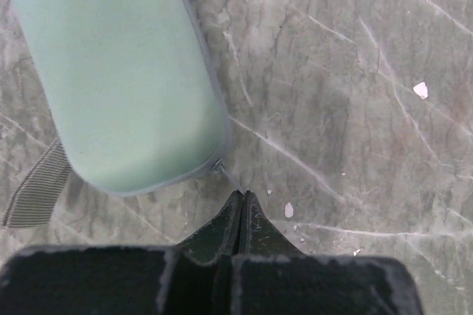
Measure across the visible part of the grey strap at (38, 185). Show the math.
Real size ≈ 2.0 cm
Opposite edges: (24, 179), (59, 195)
Size in the image = sqrt((59 - 24)^2 + (195 - 179)^2) = 38 px
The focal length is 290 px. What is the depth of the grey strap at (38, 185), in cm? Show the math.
Distance from the camera = focal length * real size / size in the image = 290 * 2.0 / 38 = 15.3 cm
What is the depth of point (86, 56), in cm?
11.4
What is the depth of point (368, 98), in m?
0.17
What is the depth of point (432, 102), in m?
0.17
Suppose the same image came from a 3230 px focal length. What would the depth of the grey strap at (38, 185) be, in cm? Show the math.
Distance from the camera = focal length * real size / size in the image = 3230 * 2.0 / 38 = 170.0 cm
